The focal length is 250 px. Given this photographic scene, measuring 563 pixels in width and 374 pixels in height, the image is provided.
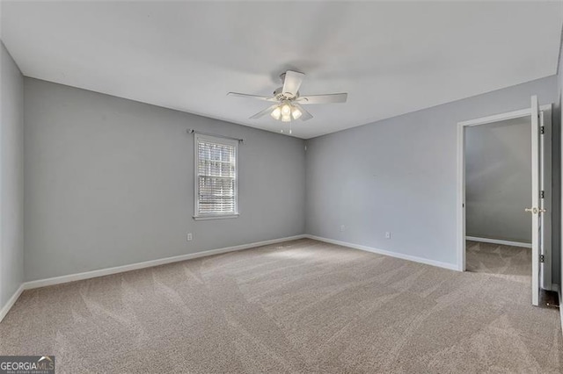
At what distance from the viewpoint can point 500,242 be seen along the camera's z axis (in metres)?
5.45

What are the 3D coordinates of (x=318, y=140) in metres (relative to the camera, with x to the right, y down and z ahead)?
(0.90, -1.13, 5.91)

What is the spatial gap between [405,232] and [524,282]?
5.08ft

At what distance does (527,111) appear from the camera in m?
3.04

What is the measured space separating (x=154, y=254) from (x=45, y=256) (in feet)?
4.14

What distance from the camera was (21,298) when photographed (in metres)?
2.68

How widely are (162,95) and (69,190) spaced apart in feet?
5.72

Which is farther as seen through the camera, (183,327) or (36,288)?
(36,288)

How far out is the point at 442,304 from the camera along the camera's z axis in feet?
8.50

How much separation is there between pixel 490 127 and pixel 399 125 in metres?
2.81

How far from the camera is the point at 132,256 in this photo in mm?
3686

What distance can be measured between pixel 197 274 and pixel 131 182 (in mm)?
1698

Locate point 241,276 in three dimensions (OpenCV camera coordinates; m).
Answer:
(-0.55, 1.24, 3.40)

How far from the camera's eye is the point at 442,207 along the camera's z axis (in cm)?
386

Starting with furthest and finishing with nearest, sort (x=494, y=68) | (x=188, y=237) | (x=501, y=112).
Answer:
(x=188, y=237), (x=501, y=112), (x=494, y=68)

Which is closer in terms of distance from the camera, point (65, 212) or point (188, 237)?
point (65, 212)

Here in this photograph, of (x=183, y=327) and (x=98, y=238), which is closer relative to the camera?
(x=183, y=327)

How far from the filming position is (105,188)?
137 inches

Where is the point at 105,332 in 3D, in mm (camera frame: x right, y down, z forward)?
(-1486, 1226, 2074)

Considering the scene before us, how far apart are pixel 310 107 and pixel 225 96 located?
1.33 m

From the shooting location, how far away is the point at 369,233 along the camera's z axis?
4.87 meters

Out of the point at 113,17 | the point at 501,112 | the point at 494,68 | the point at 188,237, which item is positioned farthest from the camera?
the point at 188,237

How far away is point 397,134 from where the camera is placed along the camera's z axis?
445cm
